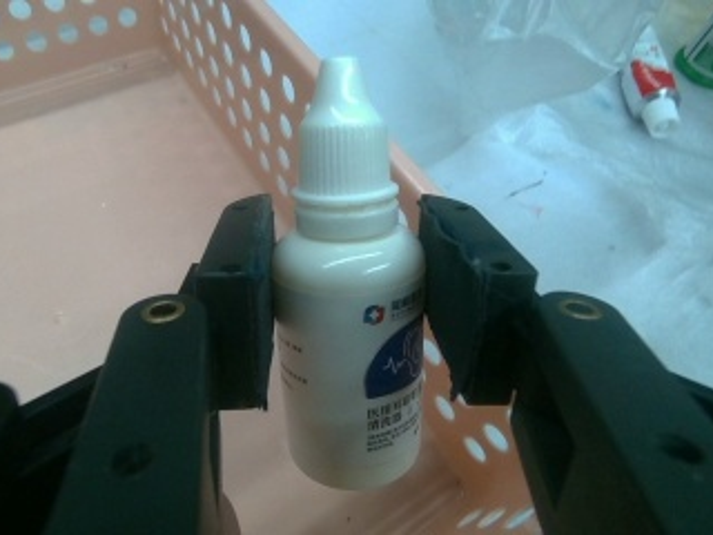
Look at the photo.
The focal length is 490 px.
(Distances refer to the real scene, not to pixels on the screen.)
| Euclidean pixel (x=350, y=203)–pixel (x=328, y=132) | 12 millimetres. |
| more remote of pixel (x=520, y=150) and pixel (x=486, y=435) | Pixel (x=520, y=150). |
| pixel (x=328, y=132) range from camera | 76 millimetres. |
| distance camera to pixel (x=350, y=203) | 78 millimetres. |
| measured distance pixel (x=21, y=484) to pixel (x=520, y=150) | 249 millimetres. |
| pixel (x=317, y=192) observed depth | 79 millimetres. |
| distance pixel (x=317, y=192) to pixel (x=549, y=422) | 47 millimetres. |
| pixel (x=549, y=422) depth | 63 millimetres. |
